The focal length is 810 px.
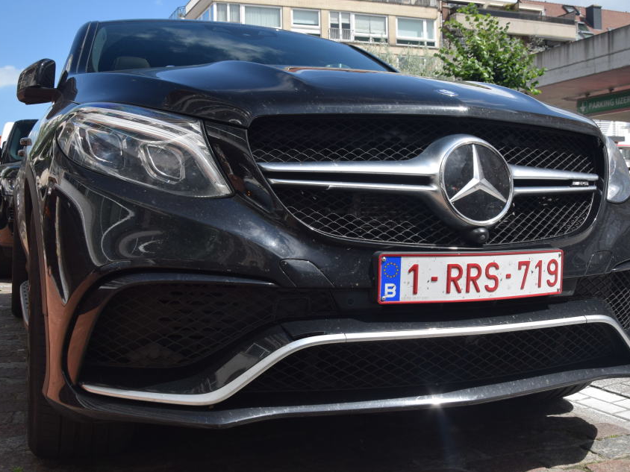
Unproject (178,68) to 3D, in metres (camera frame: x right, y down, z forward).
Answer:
(-0.45, -0.55, 2.66)

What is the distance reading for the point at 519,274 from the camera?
2.24 meters

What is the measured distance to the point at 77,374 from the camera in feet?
6.71

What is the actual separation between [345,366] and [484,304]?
1.40 ft

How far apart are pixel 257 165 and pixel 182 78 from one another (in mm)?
497

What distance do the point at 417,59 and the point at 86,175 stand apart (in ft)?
152

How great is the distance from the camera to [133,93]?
2.30 metres

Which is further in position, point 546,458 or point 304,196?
point 546,458

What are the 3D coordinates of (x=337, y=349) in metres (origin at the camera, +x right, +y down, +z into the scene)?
(0.06, 0.30, 2.12)

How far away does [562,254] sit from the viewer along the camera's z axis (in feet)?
7.64

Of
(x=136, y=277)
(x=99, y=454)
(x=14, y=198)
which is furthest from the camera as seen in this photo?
(x=14, y=198)

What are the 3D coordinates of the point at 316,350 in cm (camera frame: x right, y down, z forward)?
(0, 30, 210)

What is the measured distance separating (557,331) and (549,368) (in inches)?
4.5

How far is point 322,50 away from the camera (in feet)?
12.5

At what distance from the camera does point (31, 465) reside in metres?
2.53

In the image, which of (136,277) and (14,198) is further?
(14,198)

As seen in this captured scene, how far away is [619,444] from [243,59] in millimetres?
2060

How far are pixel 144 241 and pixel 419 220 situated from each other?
2.37ft

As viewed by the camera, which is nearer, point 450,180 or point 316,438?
point 450,180

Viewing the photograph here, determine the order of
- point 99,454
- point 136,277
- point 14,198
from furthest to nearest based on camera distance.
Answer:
point 14,198 > point 99,454 > point 136,277

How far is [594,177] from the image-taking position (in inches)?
100

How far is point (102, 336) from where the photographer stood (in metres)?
2.04

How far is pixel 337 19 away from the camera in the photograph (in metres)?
57.5
